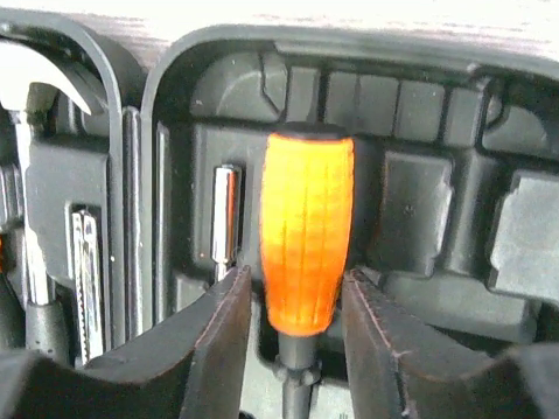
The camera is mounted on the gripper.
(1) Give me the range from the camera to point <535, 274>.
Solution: 131 millimetres.
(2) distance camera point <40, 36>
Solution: 161 millimetres.
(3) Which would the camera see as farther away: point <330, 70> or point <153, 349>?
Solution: Point <330, 70>.
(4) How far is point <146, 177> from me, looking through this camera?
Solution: 155 millimetres.
